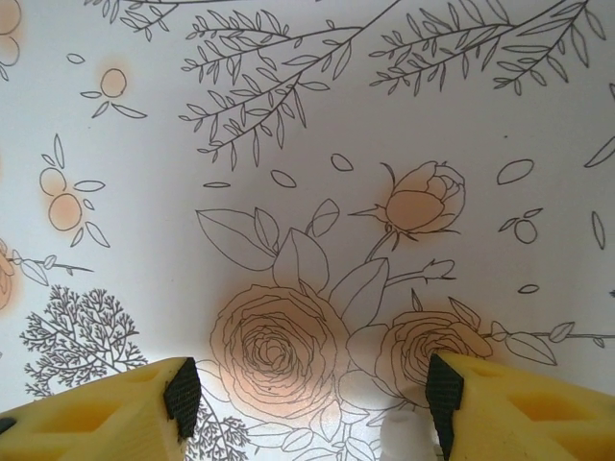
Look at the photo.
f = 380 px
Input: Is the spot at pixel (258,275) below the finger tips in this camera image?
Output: No.
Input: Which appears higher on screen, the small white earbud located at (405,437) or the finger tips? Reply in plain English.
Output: The finger tips are higher in the 2D image.
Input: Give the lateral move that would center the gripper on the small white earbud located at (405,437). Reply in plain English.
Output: Laterally, the small white earbud located at (405,437) lies away from the gripper tips by 0.024 meters right.
